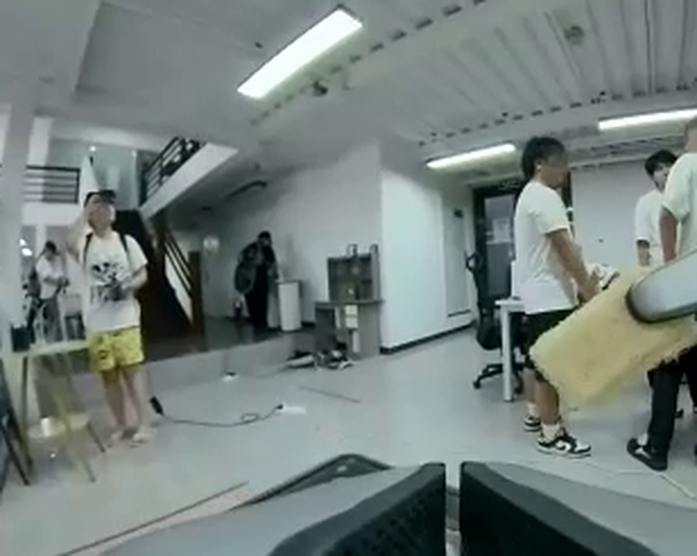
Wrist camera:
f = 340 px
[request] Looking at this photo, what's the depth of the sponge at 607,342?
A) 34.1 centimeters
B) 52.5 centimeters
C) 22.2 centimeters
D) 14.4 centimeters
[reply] D)
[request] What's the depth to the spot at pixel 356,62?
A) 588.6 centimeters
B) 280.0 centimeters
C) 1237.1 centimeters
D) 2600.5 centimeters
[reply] B)
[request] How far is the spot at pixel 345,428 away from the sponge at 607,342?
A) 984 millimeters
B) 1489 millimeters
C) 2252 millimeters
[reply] C)
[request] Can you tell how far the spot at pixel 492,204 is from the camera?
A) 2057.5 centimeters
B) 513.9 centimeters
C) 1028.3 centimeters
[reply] B)
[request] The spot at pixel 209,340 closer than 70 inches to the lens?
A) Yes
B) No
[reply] B)
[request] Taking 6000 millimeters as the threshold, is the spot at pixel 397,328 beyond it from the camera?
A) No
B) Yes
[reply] A)
